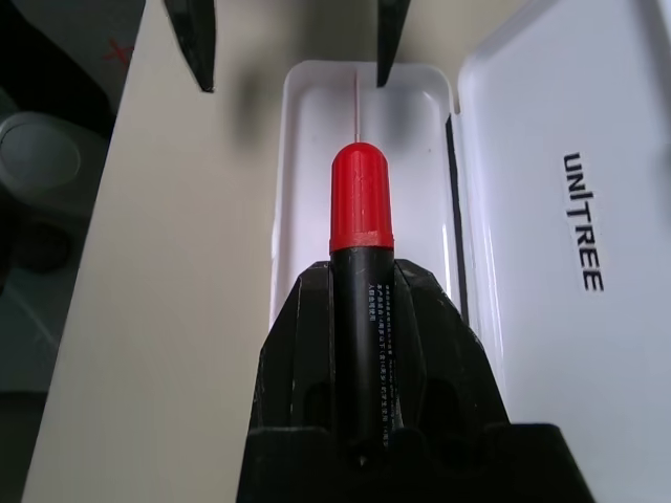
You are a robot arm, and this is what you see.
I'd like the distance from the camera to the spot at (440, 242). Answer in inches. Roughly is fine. Maybe 8 in.
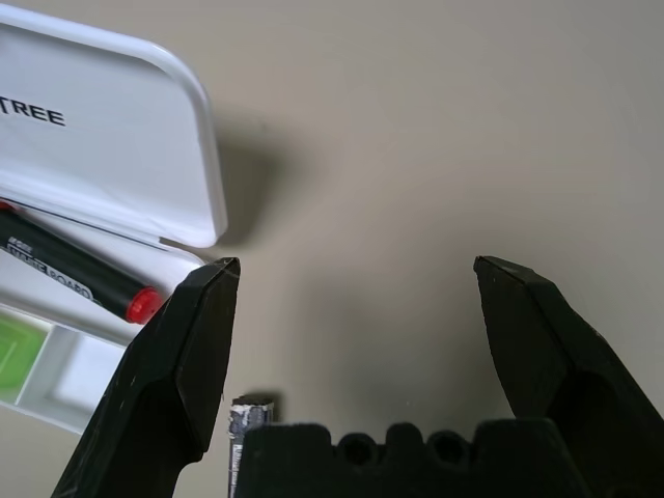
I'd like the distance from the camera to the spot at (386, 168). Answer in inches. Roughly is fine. Maybe 8 in.
